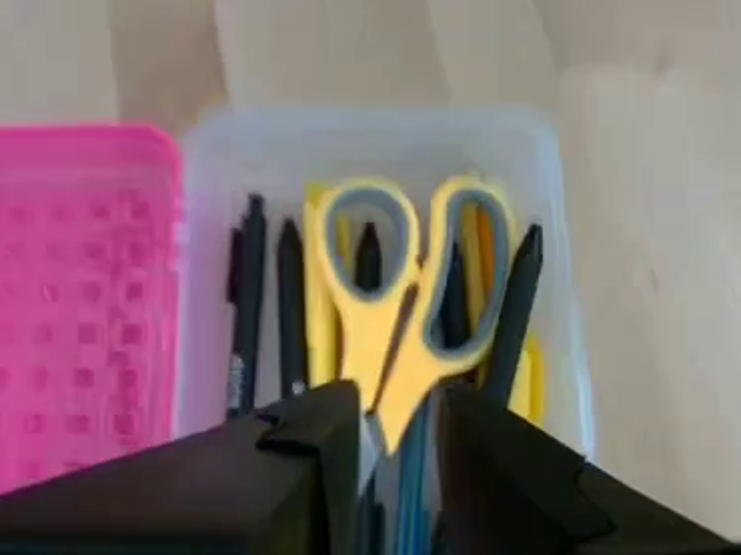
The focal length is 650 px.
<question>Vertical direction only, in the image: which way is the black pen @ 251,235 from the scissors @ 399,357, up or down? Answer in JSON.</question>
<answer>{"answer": "up"}</answer>
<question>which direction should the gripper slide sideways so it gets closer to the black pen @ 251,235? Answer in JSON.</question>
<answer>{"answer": "left"}</answer>
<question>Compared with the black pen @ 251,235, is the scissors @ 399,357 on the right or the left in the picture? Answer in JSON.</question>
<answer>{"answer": "right"}</answer>
